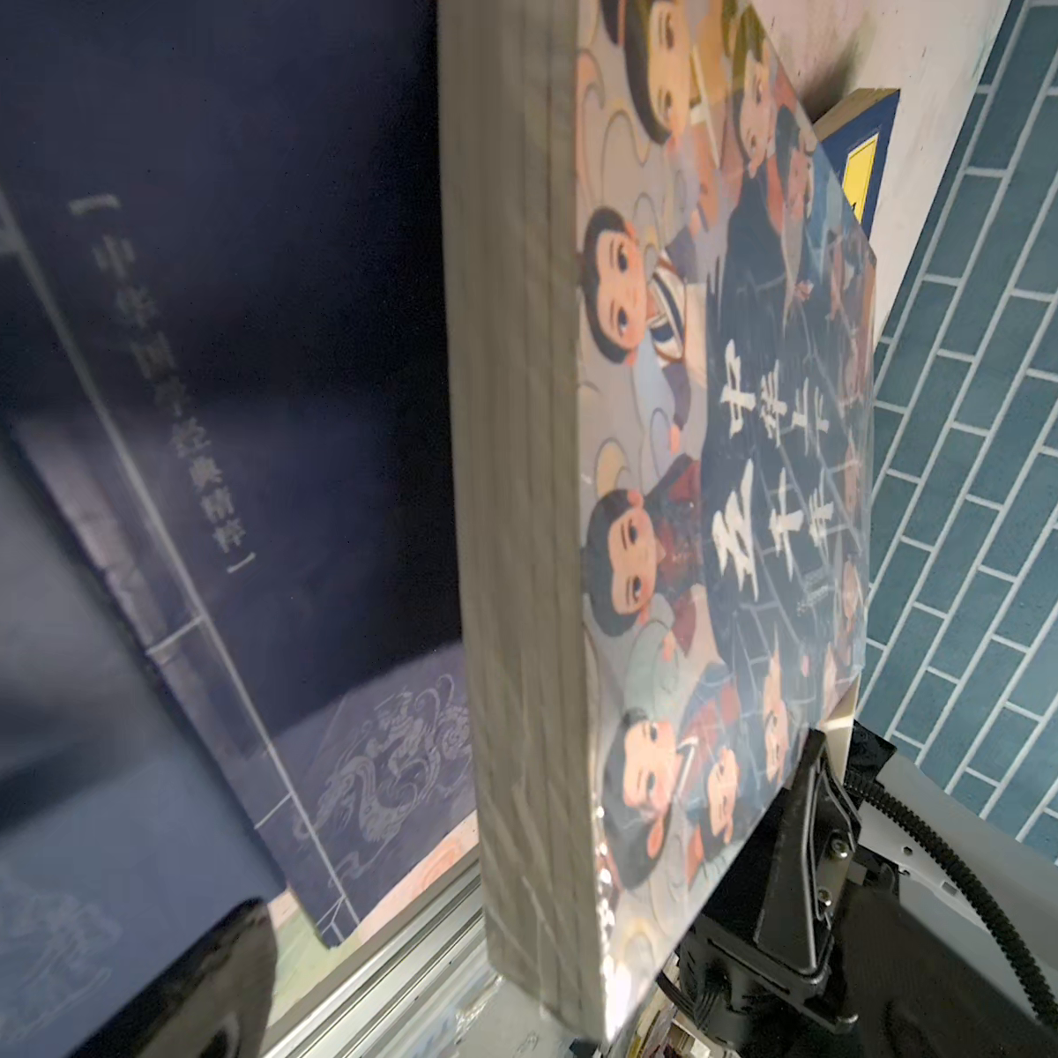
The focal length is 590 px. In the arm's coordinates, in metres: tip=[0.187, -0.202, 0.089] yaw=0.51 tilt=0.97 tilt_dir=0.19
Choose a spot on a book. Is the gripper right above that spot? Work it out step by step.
Book: at (660, 258)
Spot straight below the gripper: (537, 910)
Offset right in the image ≈ 0.067 m
Offset up in the image ≈ 0.073 m
Image right, in the arm's axes = (cos(yaw), sin(yaw)) = (cos(0.51), sin(0.51)) = (0.873, 0.488)
Image up, in the arm's axes = (-sin(yaw), cos(yaw)) = (-0.488, 0.873)
Move = offset right × image right + offset up × image up = 0.067 × (0.873, 0.488) + 0.073 × (-0.488, 0.873) = (0.023, 0.096) m
Target = tip + move = (0.187, -0.202) + (0.023, 0.096) = (0.210, -0.106) m
Length of the move = √(0.023² + 0.096²) = 0.099 m
Lined up (within 0.02 m)? 0.099 ≥ 0.02, so no
